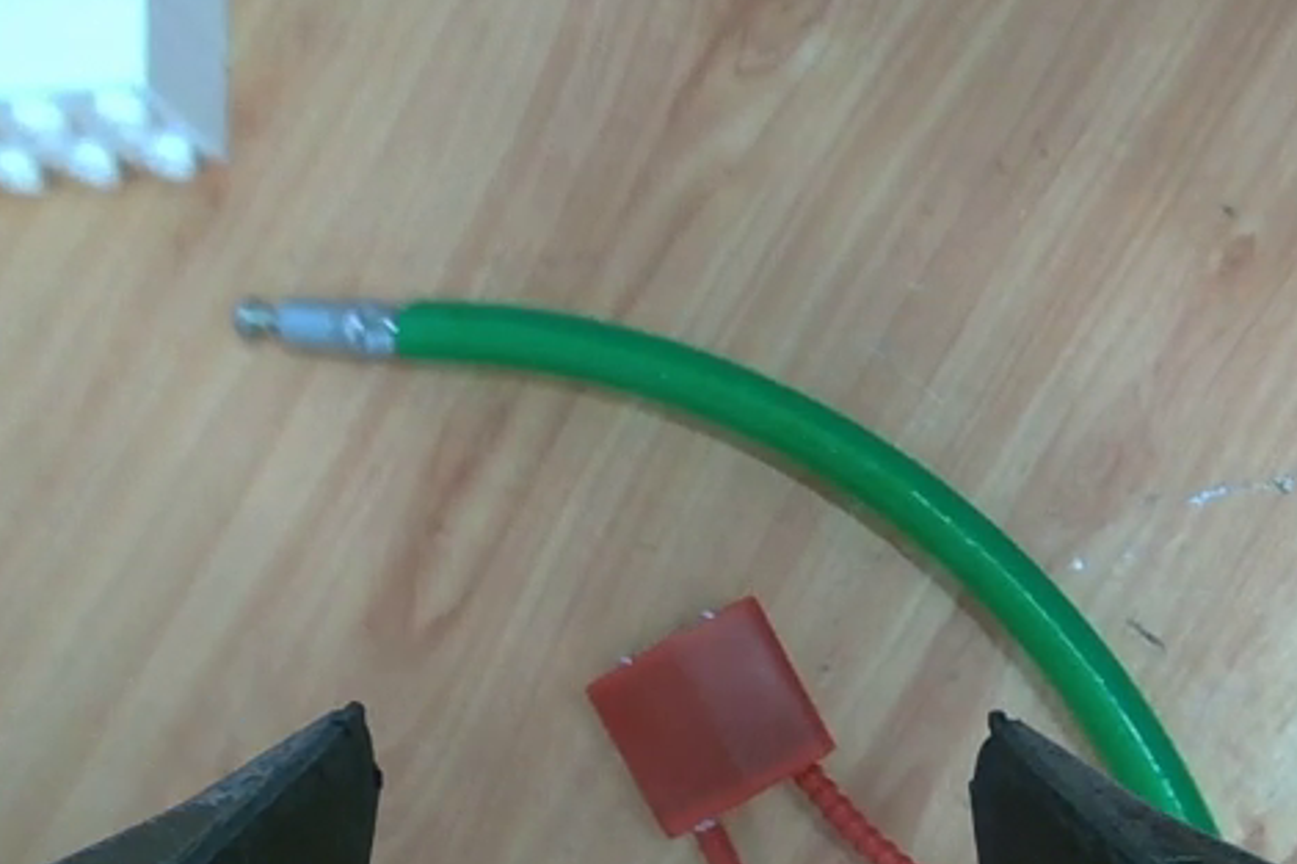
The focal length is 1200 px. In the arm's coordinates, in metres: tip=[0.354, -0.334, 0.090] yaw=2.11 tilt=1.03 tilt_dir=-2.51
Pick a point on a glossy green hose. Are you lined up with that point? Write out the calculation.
Glossy green hose: pixel (498, 335)
Going straight down, the gripper lands at: (722, 748)
Gap right in the image ≈ -0.042 m
Gap up in the image ≈ 0.075 m
Image right, in the arm's axes = (cos(yaw), sin(yaw)) = (cos(2.11), sin(2.11)) = (-0.513, 0.858)
Image up, in the arm's axes = (-sin(yaw), cos(yaw)) = (-0.858, -0.513)
Move = gap right * image right + gap up * image up = -0.042 * (-0.513, 0.858) + 0.075 * (-0.858, -0.513) = (-0.043, -0.075) m
New position = tip + move = (0.354, -0.334) + (-0.043, -0.075) = (0.311, -0.409) m
Distance to move = sqrt((-0.043)^2 + (-0.075)^2) = 0.086 m
Lined up (within 0.02 m)? 0.086 >= 0.02, so no
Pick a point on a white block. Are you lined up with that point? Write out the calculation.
White block: pixel (9, 45)
Going straight down, the gripper lands at: (722, 748)
Gap right in the image ≈ -0.125 m
Gap up in the image ≈ 0.122 m
Image right, in the arm's axes = (cos(yaw), sin(yaw)) = (cos(2.11), sin(2.11)) = (-0.513, 0.858)
Image up, in the arm's axes = (-sin(yaw), cos(yaw)) = (-0.858, -0.513)
Move = gap right * image right + gap up * image up = -0.125 * (-0.513, 0.858) + 0.122 * (-0.858, -0.513) = (-0.041, -0.170) m
New position = tip + move = (0.354, -0.334) + (-0.041, -0.170) = (0.313, -0.504) m
Distance to move = sqrt((-0.041)^2 + (-0.170)^2) = 0.175 m
Lined up (within 0.02 m)? 0.175 >= 0.02, so no
